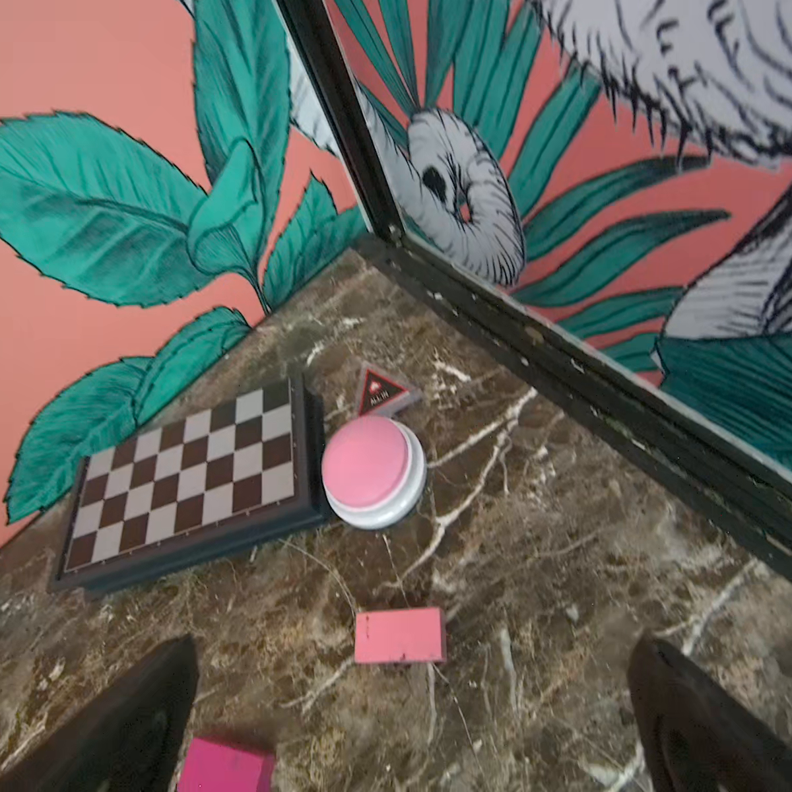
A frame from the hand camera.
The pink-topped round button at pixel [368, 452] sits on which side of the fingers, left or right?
left

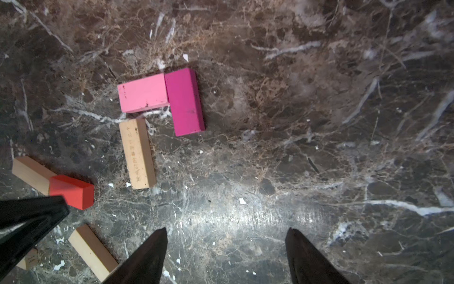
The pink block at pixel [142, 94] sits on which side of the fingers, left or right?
left

